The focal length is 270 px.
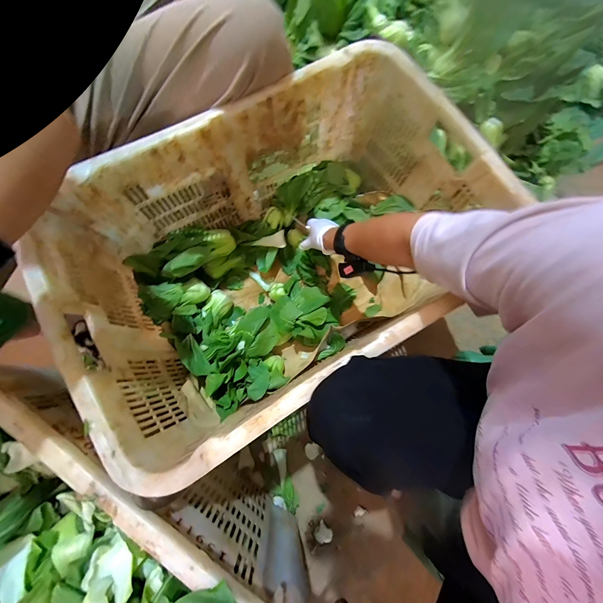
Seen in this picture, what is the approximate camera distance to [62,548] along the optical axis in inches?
13.18

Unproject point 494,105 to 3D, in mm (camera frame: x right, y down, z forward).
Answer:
(445, -451, 614)

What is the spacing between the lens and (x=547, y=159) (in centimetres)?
74.5

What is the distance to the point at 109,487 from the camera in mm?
302

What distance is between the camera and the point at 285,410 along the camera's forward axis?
32.2cm

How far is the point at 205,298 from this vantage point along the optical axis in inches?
24.76

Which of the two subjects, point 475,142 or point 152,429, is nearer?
point 152,429

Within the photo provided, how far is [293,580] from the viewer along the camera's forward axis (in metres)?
0.397

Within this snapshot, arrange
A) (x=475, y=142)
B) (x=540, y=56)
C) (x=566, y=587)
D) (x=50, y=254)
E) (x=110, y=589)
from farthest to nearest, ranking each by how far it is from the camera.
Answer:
(x=540, y=56)
(x=475, y=142)
(x=50, y=254)
(x=110, y=589)
(x=566, y=587)

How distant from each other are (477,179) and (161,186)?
1.761 ft

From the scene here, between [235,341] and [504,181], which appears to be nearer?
[504,181]

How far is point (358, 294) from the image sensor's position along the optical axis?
2.361 ft

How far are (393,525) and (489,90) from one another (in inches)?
39.33

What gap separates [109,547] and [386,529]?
0.559 metres

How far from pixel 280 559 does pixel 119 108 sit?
0.769 m

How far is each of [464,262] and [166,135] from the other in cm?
44.6

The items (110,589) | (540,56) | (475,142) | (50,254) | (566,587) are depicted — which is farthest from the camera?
(540,56)

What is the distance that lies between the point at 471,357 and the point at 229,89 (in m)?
0.619

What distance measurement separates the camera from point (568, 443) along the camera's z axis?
17.1 cm

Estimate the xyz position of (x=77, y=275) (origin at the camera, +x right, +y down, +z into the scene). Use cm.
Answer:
(-35.9, -4.1, 42.7)

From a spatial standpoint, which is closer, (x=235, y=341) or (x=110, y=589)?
(x=110, y=589)

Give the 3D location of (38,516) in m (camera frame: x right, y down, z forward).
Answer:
(-0.322, 0.264, 0.327)

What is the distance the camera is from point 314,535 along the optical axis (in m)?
0.596
